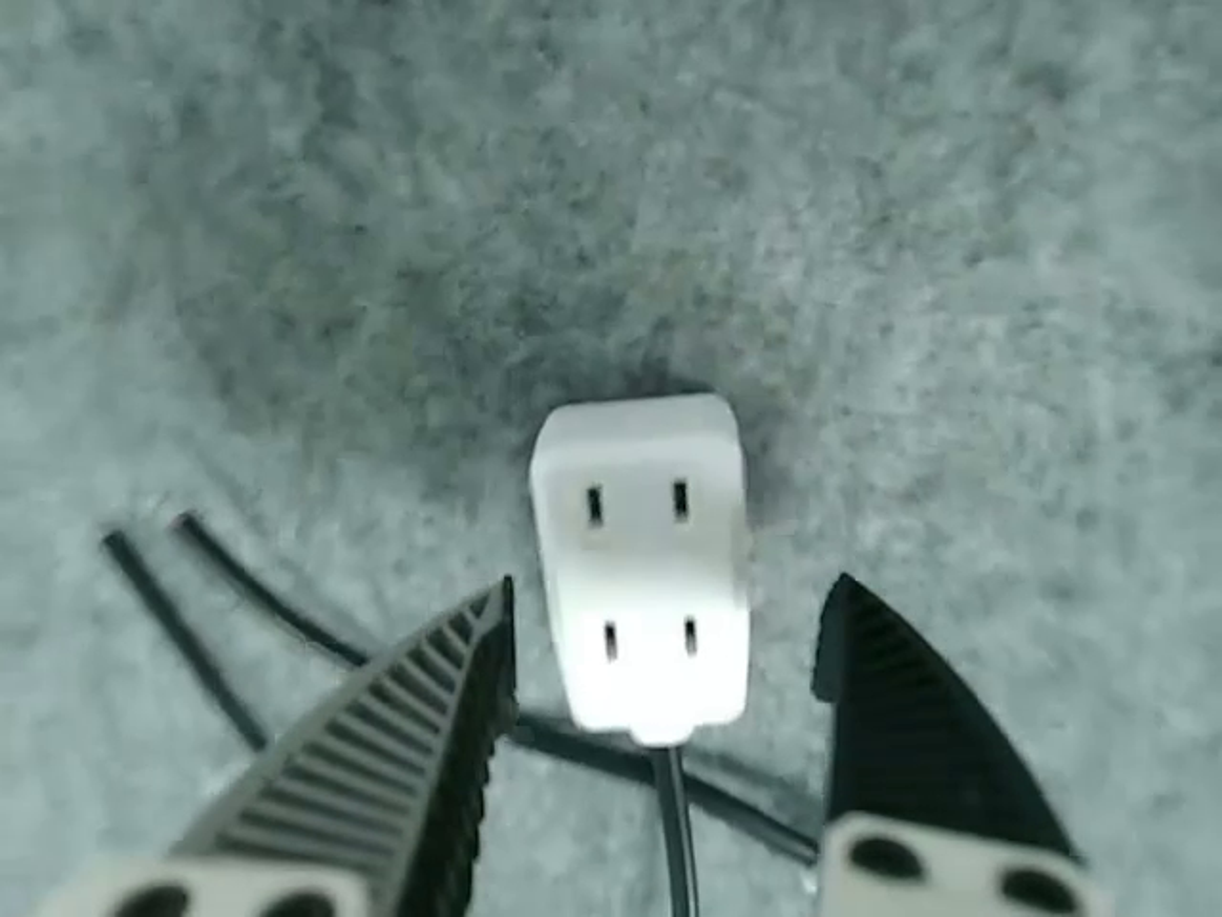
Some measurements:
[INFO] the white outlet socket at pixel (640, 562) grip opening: 0.028 meters
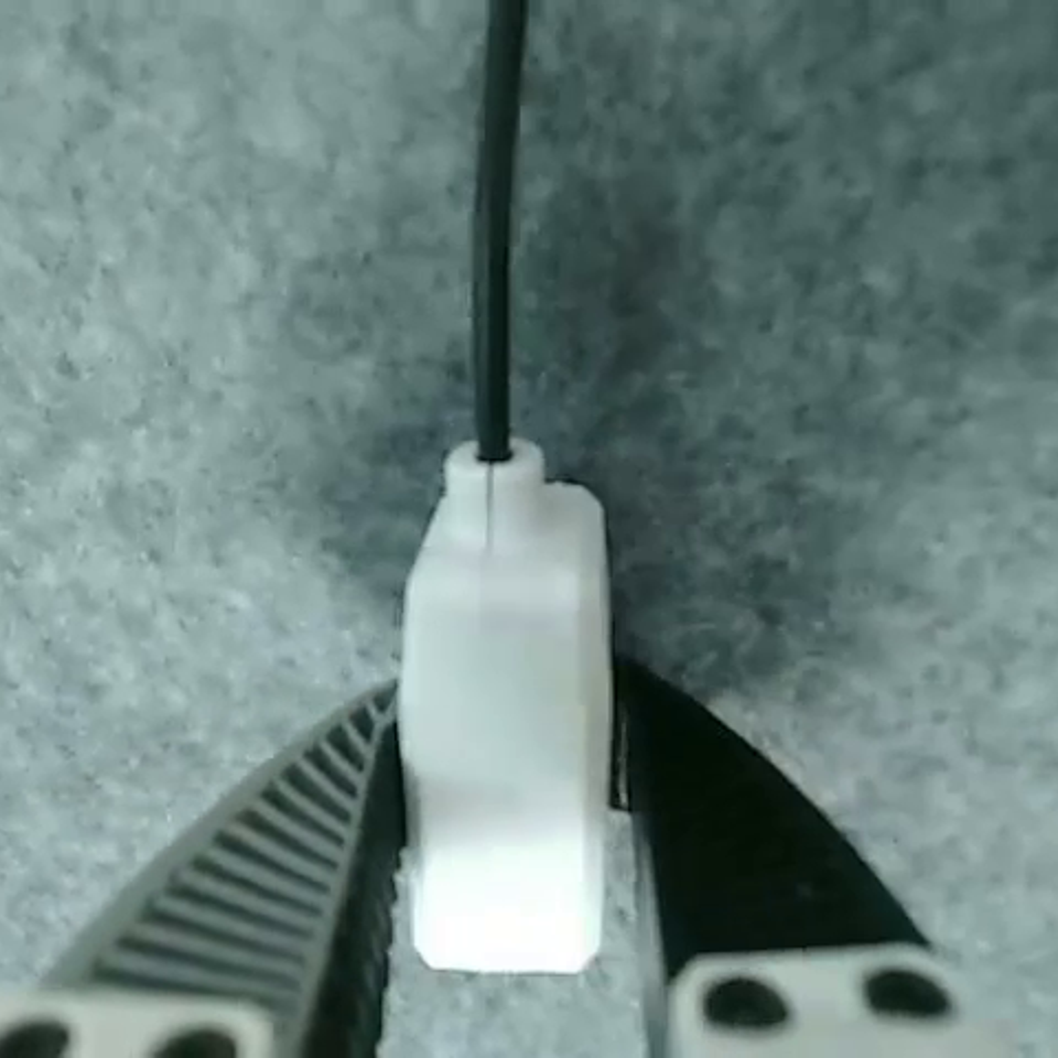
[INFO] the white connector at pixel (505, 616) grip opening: 0.023 meters
